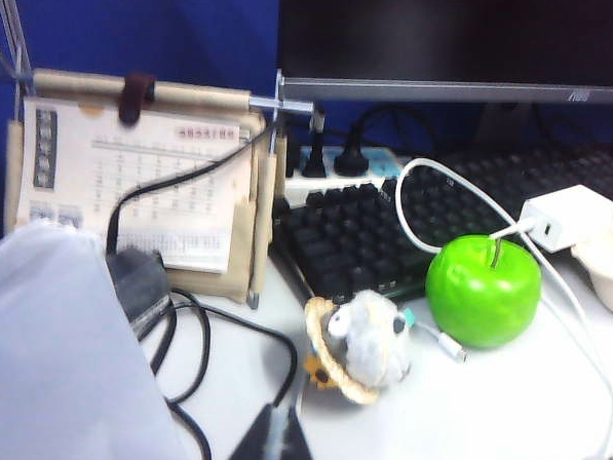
Could you estimate how much farther pixel (320, 28) is from the camera than pixel (83, 354)?
Answer:
127 millimetres.
pixel (308, 213) further from lens than pixel (53, 337)
(Y/N)
Answer:
Y.
What distance is there between pixel (53, 337) and pixel (320, 315)?
Answer:
155 millimetres.
From where this photo was taken, how far away is pixel (320, 315)?
Answer:
307 millimetres.
Please tell me the depth of pixel (336, 448) as seen from the camera.
Answer:
278 millimetres.
